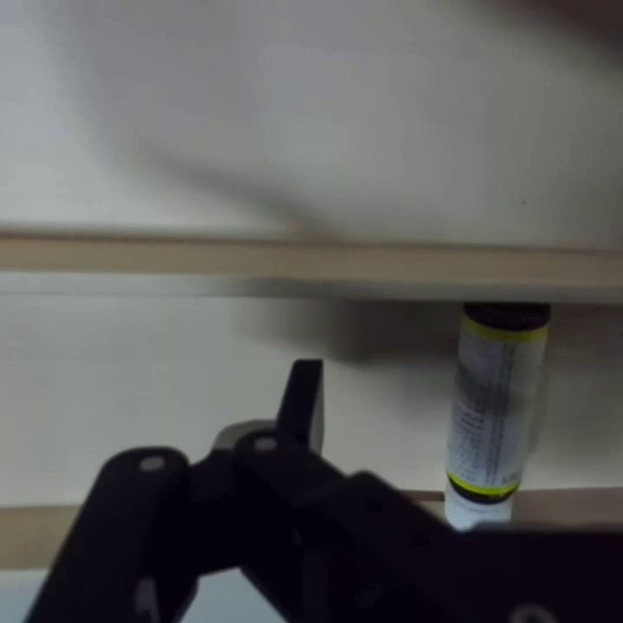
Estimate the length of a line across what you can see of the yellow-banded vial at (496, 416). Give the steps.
Actual span: about 2.4 cm
Opposite edges: (452, 411), (537, 421)
Span in the image = sqrt((537 - 452)^2 + (421 - 411)^2) = 86 px
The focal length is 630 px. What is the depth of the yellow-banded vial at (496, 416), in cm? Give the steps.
Distance from the camera = focal length * actual span / span in the image = 630 * 2.4 / 86 = 17.6 cm
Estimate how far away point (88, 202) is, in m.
0.16
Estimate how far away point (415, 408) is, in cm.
19.7
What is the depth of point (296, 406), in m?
0.13
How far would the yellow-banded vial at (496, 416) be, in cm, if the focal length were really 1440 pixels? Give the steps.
Distance from the camera = focal length * actual span / span in the image = 1440 * 2.4 / 86 = 40.2 cm
